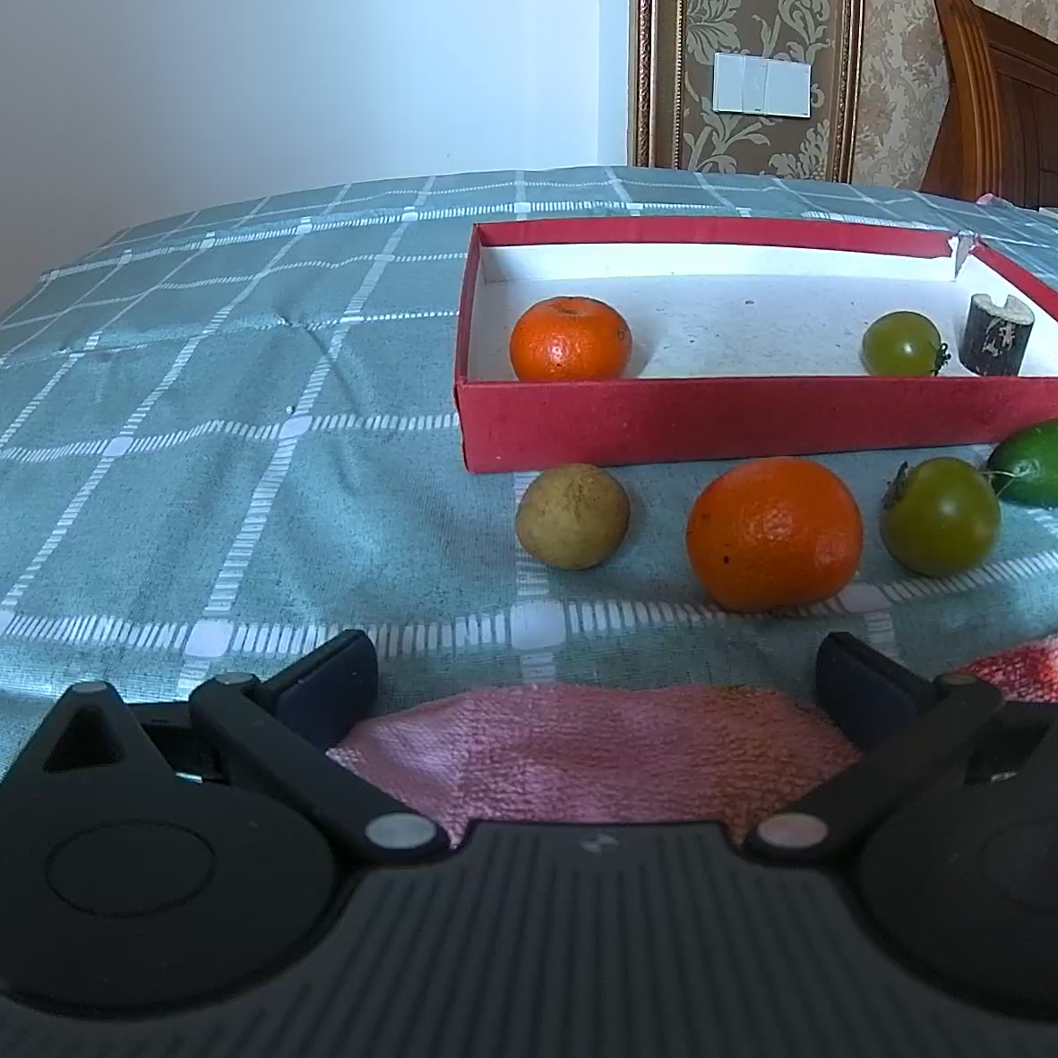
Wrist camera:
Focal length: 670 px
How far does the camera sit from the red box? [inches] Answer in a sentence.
Looking through the camera, the red box is about 8.7 inches away.

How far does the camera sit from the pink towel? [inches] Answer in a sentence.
Looking through the camera, the pink towel is about 4.7 inches away.

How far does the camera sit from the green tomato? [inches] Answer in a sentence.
Looking through the camera, the green tomato is about 9.9 inches away.

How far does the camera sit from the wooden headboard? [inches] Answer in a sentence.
Looking through the camera, the wooden headboard is about 38.7 inches away.

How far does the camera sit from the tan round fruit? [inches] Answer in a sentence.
Looking through the camera, the tan round fruit is about 6.7 inches away.

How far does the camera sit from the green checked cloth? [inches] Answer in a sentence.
Looking through the camera, the green checked cloth is about 8.9 inches away.

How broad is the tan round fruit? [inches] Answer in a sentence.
Side to side, the width of the tan round fruit is about 1.2 inches.

